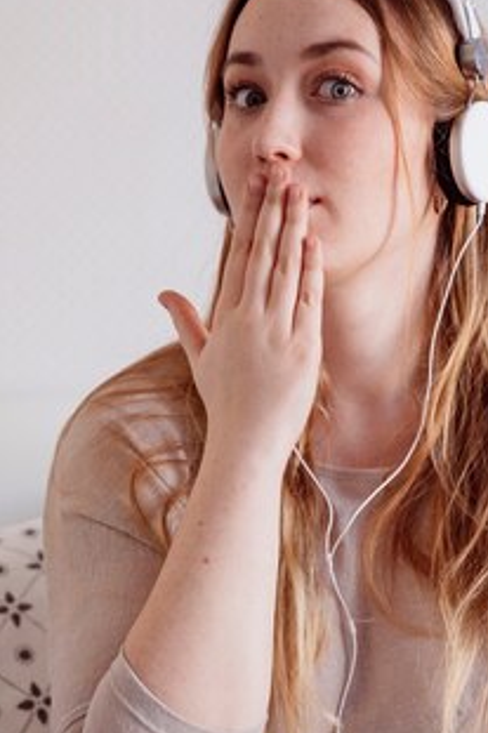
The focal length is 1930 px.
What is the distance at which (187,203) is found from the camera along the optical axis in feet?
6.36

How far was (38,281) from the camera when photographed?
193 cm

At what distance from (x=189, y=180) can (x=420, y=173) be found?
0.60 metres

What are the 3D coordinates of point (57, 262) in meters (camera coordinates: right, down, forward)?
(-0.18, -0.10, 1.93)

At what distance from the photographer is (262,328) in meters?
1.25

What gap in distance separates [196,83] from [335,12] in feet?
1.96

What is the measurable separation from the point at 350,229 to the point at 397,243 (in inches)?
2.6

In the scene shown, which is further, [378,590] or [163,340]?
[163,340]

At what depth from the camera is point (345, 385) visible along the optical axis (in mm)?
1409

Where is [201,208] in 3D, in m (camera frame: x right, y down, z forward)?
(-0.04, -0.16, 1.94)

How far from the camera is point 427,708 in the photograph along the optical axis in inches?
51.4

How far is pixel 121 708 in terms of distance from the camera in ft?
3.92

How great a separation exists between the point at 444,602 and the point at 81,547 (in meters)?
0.25

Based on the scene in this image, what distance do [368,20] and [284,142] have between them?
0.12 meters

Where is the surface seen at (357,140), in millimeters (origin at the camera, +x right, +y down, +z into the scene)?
(77, -153, 1315)

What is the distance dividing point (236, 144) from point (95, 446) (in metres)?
0.24

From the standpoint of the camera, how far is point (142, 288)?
1936 millimetres

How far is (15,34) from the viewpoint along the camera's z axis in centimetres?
192

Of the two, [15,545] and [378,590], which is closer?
[378,590]

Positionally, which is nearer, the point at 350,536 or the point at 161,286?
the point at 350,536

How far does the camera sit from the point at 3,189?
1.92m
